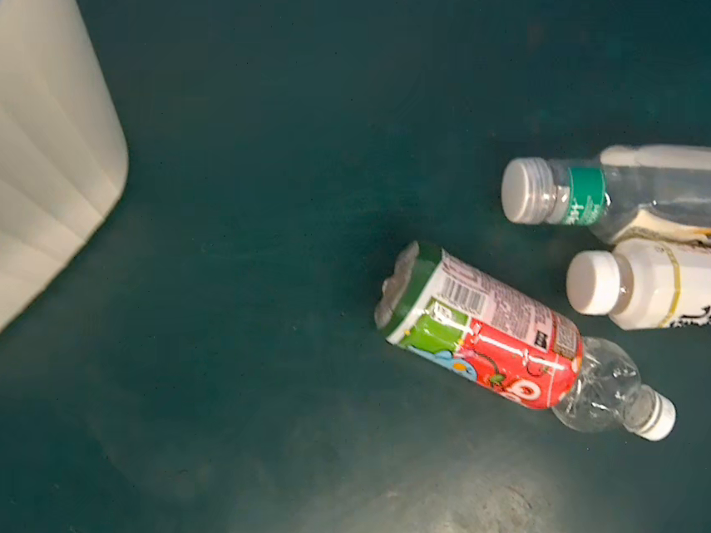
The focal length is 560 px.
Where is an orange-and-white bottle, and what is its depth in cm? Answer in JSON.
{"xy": [650, 282], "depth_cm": 36.6}
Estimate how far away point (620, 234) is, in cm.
38.9
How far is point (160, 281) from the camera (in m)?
0.334
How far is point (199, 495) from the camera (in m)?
0.331
